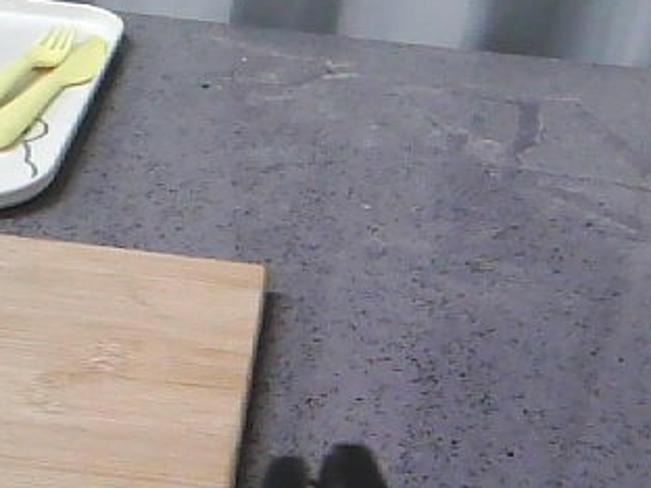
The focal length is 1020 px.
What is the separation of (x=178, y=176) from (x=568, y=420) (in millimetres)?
240

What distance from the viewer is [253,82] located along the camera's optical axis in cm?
65.2

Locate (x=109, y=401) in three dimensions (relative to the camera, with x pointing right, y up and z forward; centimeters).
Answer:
(-7.4, -5.4, 35.3)

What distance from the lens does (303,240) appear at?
49.1 cm

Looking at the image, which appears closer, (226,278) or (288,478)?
(288,478)

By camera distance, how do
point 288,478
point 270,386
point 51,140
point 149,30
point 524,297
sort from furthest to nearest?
1. point 149,30
2. point 51,140
3. point 524,297
4. point 270,386
5. point 288,478

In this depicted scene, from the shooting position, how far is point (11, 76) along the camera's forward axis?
591 mm

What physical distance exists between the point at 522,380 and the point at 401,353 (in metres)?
0.05

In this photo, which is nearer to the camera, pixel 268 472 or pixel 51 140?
pixel 268 472

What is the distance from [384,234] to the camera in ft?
1.66

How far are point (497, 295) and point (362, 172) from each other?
125 mm

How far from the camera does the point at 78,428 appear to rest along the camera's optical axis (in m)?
0.34

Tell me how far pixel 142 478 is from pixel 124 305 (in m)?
0.10

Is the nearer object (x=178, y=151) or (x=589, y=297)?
(x=589, y=297)

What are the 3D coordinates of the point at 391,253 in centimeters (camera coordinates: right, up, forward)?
(3.1, -0.5, 49.1)

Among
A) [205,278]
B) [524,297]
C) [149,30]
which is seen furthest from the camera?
[149,30]

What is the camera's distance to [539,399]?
1.342 ft

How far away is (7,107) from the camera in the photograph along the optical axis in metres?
0.56

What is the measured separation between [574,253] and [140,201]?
0.710ft

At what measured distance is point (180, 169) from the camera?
1.770 ft

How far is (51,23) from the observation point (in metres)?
0.68

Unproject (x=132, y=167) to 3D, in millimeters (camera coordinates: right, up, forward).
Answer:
(-101, 40, 536)

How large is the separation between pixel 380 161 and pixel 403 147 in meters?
0.03
